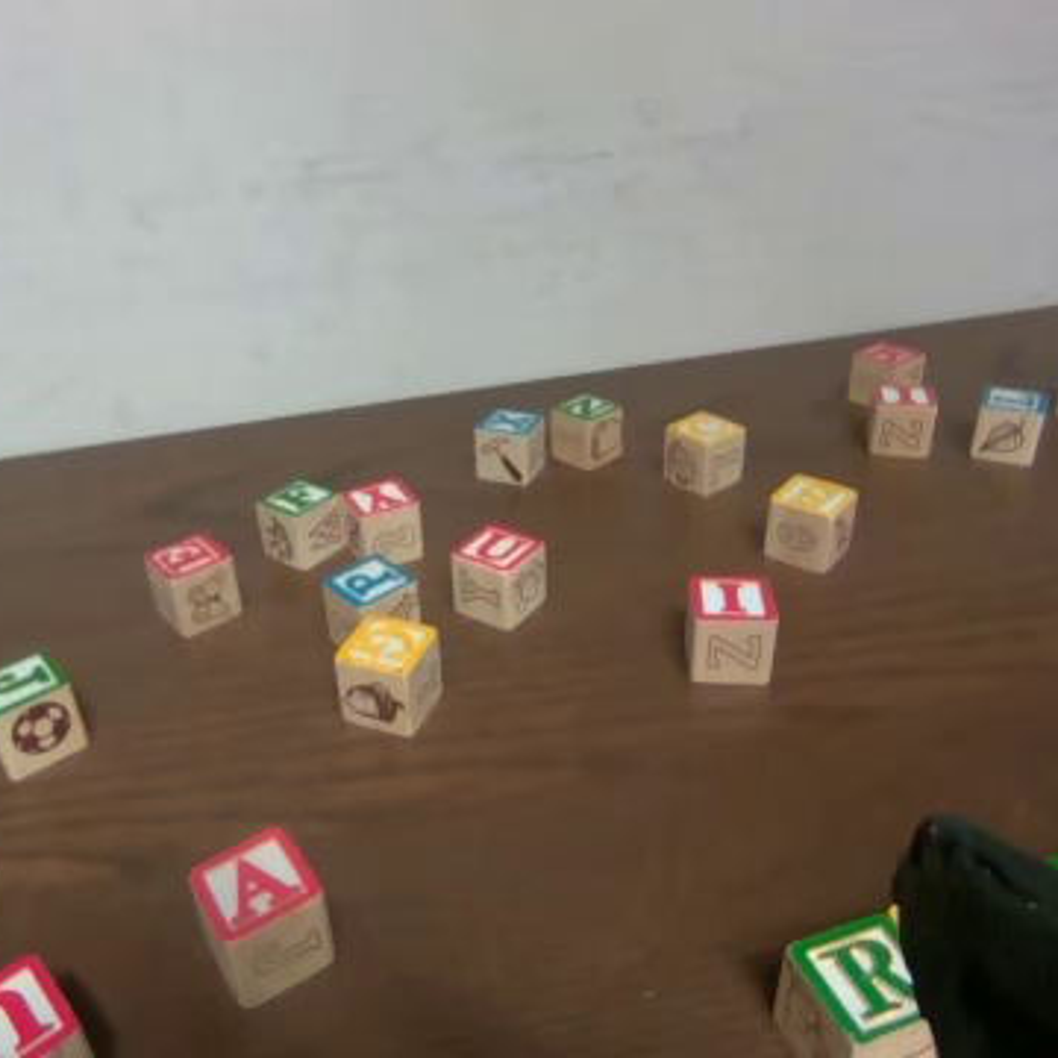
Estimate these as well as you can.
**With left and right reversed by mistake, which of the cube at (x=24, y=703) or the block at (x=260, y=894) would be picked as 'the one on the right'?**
The cube

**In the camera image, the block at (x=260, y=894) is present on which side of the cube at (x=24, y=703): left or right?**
Right

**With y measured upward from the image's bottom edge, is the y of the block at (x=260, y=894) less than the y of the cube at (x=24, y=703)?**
Yes

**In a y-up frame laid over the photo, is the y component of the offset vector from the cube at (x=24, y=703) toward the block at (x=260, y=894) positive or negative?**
Negative

